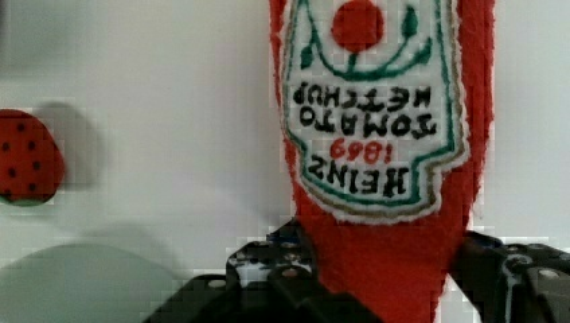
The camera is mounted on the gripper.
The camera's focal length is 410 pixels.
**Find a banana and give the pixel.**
not in frame

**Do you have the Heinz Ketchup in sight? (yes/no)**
yes

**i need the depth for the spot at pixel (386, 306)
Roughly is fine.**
6 inches

